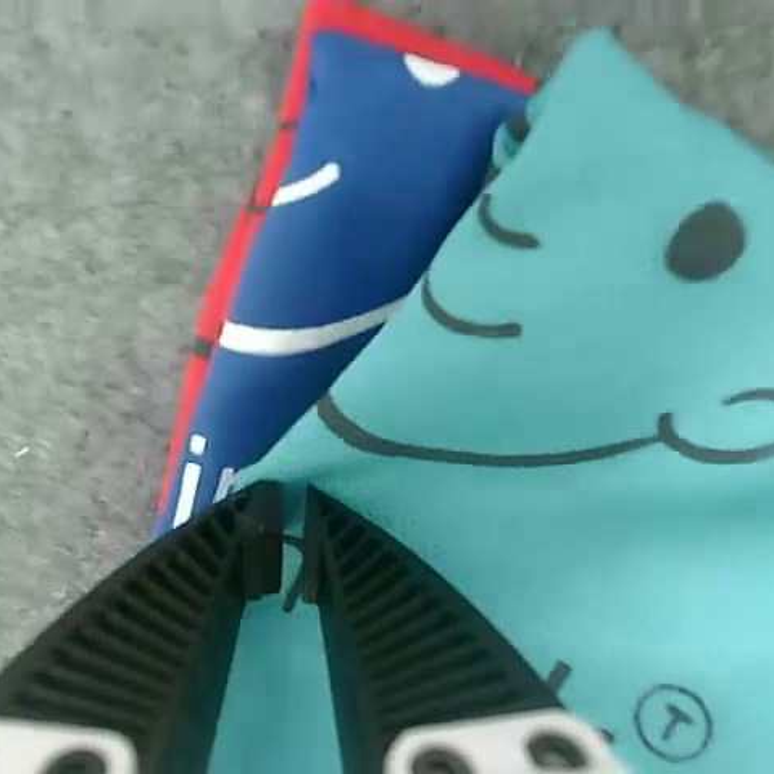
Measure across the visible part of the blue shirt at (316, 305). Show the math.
True span ≈ 8.5 cm
Edge pixels: (253, 461), (427, 32)
Apparent span = √((427 − 253)² + (461 − 32)²) = 463 px
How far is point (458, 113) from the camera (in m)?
0.112
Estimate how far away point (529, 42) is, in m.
0.137
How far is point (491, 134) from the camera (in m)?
0.114
